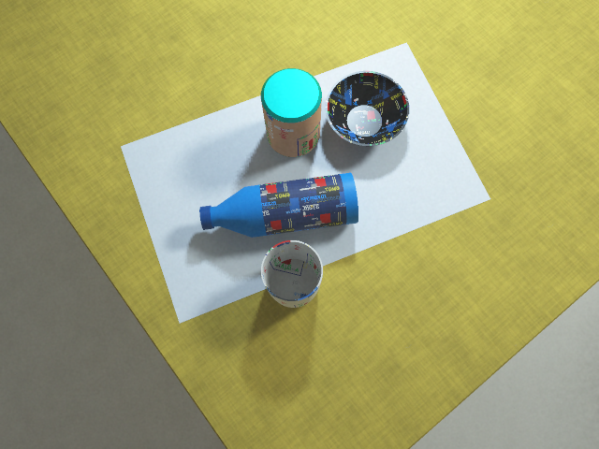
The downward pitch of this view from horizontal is 73 deg.
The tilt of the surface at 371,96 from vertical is 43 deg.
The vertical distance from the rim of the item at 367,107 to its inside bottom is 0.037 meters.
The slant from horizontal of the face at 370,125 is 0 deg.
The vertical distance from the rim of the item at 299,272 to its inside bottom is 0.076 meters.
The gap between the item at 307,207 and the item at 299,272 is 0.025 meters.
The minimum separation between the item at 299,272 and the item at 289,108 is 0.138 meters.
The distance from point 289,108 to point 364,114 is 0.154 meters.
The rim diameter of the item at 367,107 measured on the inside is 0.106 meters.
